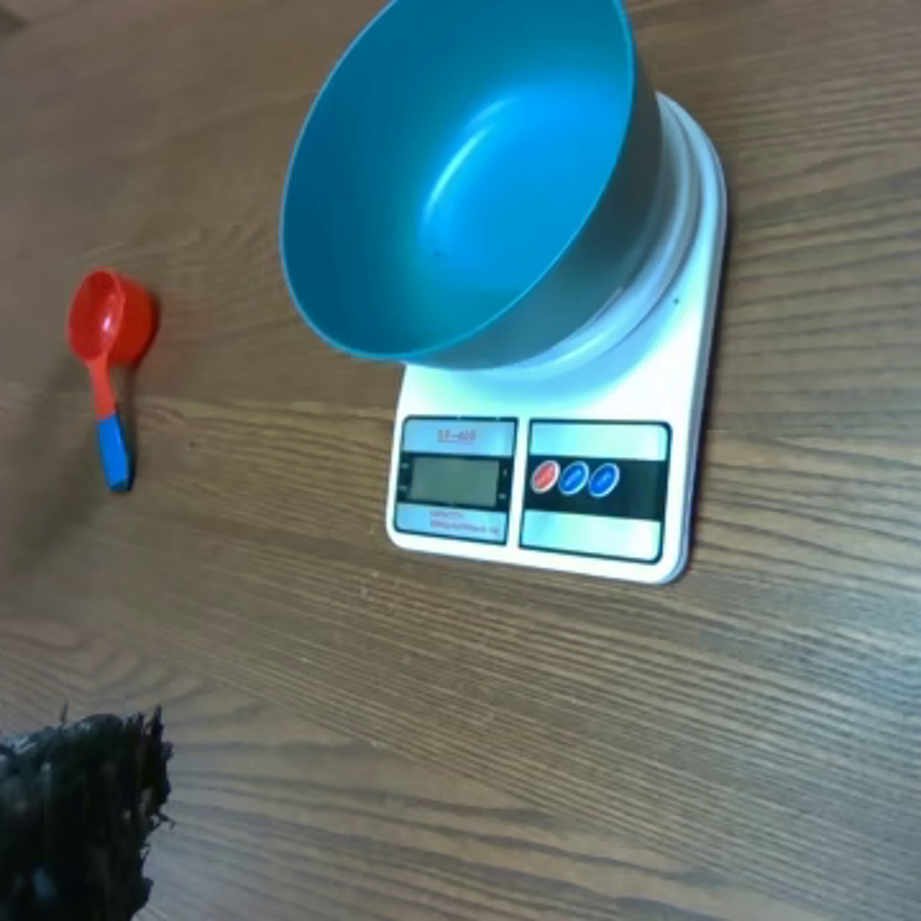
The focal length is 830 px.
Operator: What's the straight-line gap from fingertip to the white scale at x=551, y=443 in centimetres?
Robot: 25.9
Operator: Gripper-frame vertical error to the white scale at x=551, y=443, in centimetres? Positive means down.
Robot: 6.9
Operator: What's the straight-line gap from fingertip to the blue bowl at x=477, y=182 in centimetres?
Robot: 32.8
